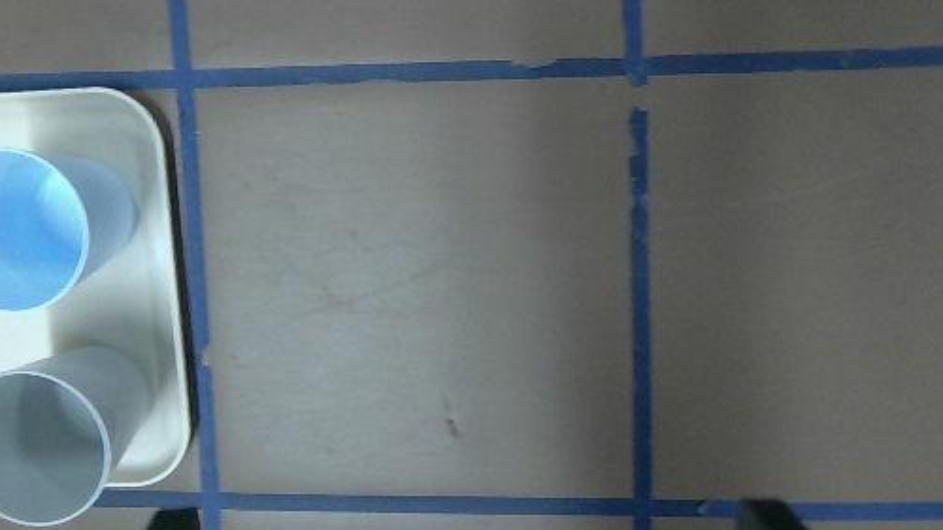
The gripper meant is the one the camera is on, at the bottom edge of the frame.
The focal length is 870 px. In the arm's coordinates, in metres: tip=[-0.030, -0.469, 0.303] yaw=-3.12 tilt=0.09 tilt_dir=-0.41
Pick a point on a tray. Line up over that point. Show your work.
Tray: at (123, 308)
Going straight down, the gripper lands at: (471, 271)
Offset right in the picture ≈ -0.193 m
Offset up in the picture ≈ -0.018 m
Picture right, in the arm's axes = (cos(yaw), sin(yaw)) = (cos(-3.12), sin(-3.12)) = (-1.000, -0.022)
Picture up, in the arm's axes = (-sin(yaw), cos(yaw)) = (0.022, -1.000)
Move = offset right × picture right + offset up × picture up = -0.193 × (-1.000, -0.022) + (-0.018) × (0.022, -1.000) = (0.193, 0.022) m
New position = tip + move = (-0.030, -0.469) + (0.193, 0.022) = (0.163, -0.447) m
Distance to move = √(0.193² + 0.022²) = 0.194 m
Lined up before moving (within 0.02 m)? 0.194 ≥ 0.02, so no
